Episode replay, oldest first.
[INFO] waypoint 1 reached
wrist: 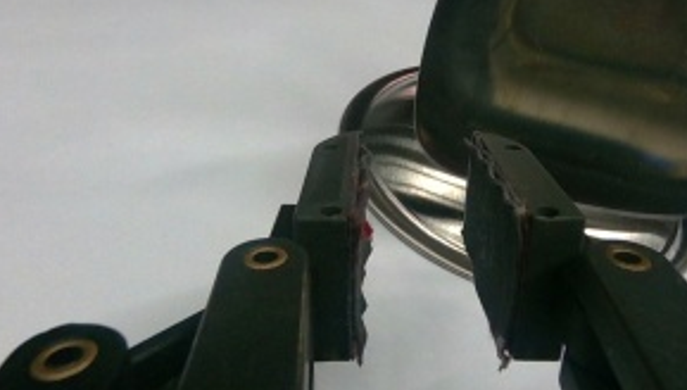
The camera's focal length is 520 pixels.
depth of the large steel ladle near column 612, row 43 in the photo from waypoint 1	14.9 centimeters
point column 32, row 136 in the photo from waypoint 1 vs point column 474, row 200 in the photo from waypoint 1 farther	point column 32, row 136 in the photo from waypoint 1
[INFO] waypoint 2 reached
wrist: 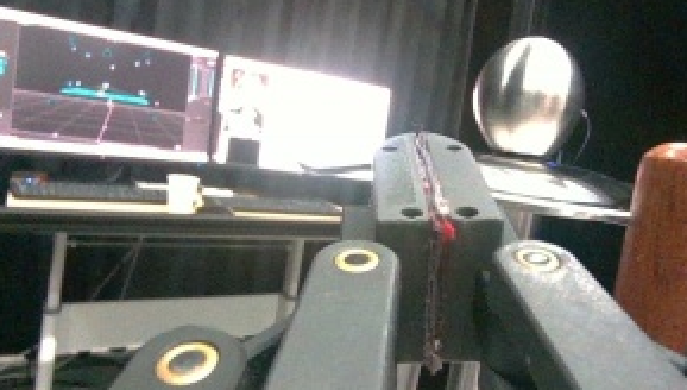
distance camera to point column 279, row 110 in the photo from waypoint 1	22.3 centimeters
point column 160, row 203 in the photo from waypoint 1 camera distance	17.6 centimeters
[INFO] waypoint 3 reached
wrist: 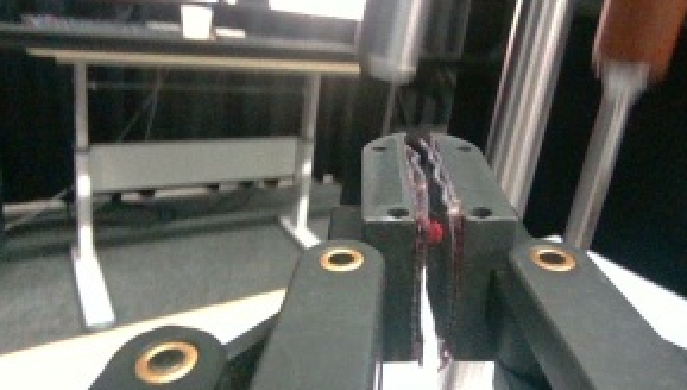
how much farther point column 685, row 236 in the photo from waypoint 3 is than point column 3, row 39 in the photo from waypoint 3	31.9 centimeters
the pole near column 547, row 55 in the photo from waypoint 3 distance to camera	17.1 centimeters
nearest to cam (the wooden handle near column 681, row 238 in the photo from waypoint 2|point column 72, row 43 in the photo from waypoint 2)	the wooden handle near column 681, row 238 in the photo from waypoint 2
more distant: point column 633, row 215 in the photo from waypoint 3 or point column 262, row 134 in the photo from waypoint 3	point column 262, row 134 in the photo from waypoint 3
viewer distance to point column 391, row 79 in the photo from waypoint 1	24.2 centimeters
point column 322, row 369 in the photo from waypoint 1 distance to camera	14.0 centimeters
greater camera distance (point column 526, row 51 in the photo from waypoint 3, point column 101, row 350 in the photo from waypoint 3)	point column 101, row 350 in the photo from waypoint 3
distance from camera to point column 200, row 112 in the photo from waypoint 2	162.0 centimeters
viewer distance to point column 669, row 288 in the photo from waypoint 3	125.2 centimeters
